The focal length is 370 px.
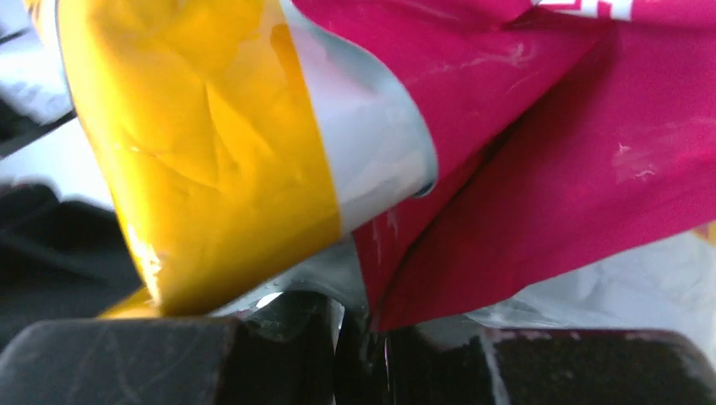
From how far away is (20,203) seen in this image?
0.385 ft

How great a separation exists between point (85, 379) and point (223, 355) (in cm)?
1.1

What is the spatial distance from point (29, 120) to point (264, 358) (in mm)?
463

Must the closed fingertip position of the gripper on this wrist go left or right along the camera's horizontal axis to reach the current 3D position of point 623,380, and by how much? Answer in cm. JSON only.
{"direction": "right", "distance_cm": 2.4}

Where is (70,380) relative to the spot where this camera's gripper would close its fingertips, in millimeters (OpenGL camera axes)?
(-23, 12, 118)

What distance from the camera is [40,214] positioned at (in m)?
0.12

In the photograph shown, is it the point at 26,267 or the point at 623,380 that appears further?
the point at 26,267

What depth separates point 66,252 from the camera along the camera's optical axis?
11.5cm

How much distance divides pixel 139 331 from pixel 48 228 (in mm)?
119

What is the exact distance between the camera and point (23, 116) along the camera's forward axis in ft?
1.14

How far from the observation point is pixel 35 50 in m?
0.29

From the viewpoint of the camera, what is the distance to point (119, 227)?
0.13m

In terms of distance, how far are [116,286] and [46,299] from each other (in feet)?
0.06

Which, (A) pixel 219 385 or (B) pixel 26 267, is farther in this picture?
(B) pixel 26 267

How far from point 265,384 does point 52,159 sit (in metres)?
0.51

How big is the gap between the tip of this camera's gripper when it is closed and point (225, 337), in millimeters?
117

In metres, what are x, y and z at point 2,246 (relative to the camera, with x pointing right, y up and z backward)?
(-0.108, -0.012, -0.108)

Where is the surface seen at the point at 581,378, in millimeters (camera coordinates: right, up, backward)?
(18, -14, -30)

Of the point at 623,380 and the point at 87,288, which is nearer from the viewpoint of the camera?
the point at 623,380

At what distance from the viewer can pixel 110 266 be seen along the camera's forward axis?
4.45 inches

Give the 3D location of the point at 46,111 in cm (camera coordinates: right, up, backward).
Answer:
(-30.7, 9.2, -34.9)

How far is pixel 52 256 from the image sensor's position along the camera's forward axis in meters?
0.11

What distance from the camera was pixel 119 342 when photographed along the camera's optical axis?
3.2cm
